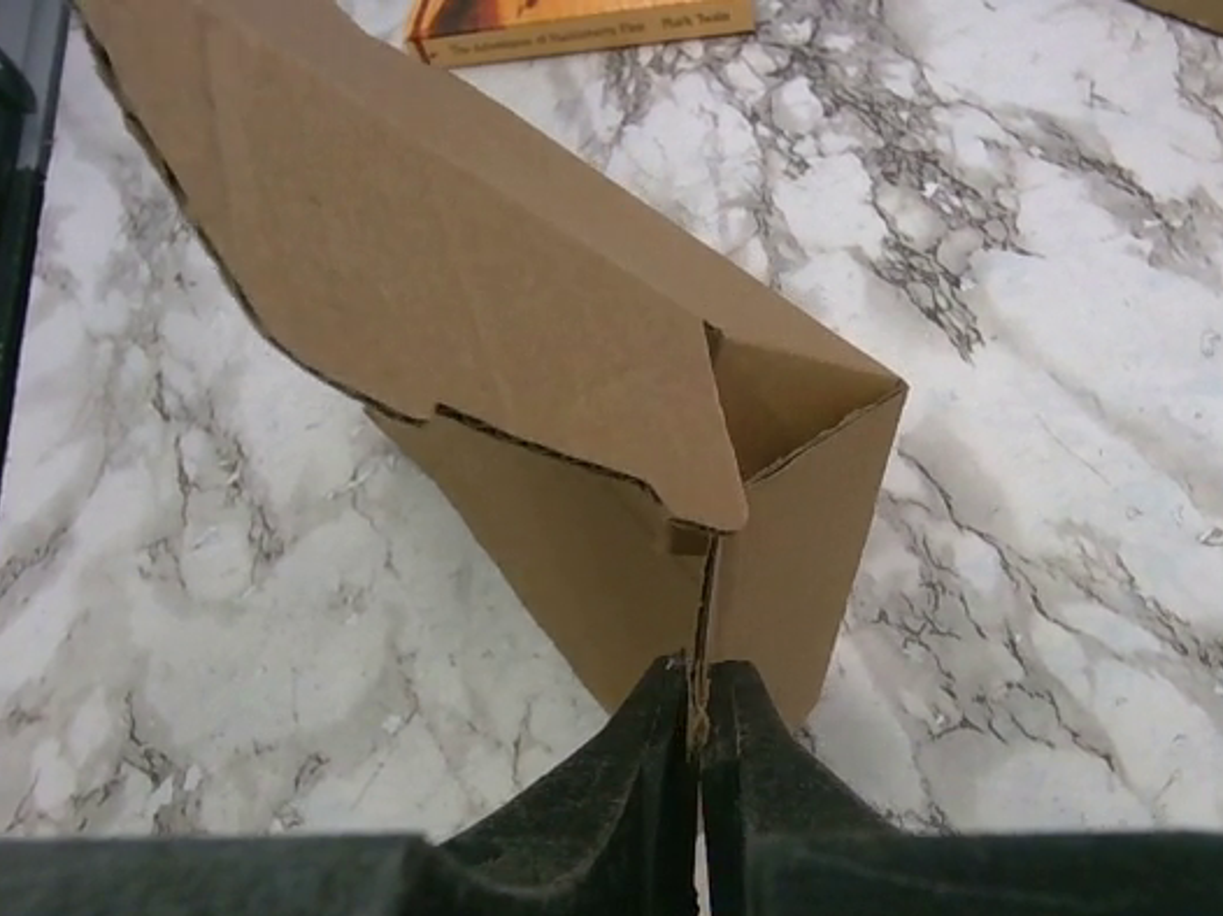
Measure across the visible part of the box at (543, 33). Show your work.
Actual size ≈ 16.3 cm
Endpoints: (408, 33), (735, 33)
Size in pixels = 735 - 408 = 327 px
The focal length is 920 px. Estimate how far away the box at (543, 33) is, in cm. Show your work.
Depth = focal length · actual size / size in pixels = 920 · 16.3 / 327 = 45.9 cm
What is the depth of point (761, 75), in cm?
42.5
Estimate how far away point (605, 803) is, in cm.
8.6
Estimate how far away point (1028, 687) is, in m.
0.268
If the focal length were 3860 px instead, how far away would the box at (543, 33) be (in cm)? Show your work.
Depth = focal length · actual size / size in pixels = 3860 · 16.3 / 327 = 192.4 cm
